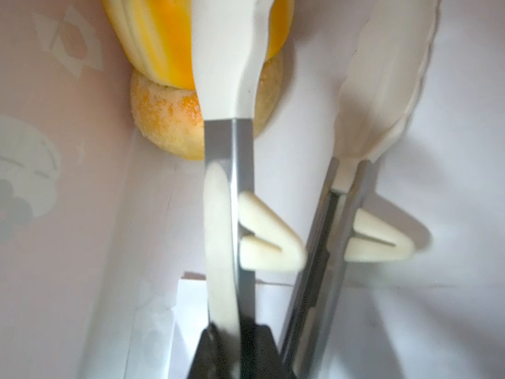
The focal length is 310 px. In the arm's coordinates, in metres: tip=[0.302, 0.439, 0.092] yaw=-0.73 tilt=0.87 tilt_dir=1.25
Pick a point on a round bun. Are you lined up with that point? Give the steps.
Round bun: at (165, 110)
Going straight down, the gripper lands at: (278, 320)
Error right in the image ≈ -0.046 m
Error up in the image ≈ 0.095 m
Image right, in the arm's axes = (cos(yaw), sin(yaw)) = (cos(-0.73), sin(-0.73)) = (0.745, -0.667)
Image up, in the arm's axes = (-sin(yaw), cos(yaw)) = (0.667, 0.745)
Move = error right * image right + error up * image up = -0.046 * (0.745, -0.667) + 0.095 * (0.667, 0.745) = (0.029, 0.101) m
Target = tip + move = (0.302, 0.439) + (0.029, 0.101) = (0.331, 0.540) m
Length of the move = sqrt(0.029^2 + 0.101^2) = 0.105 m
Lined up (within 0.02 m)? 0.105 >= 0.02, so no
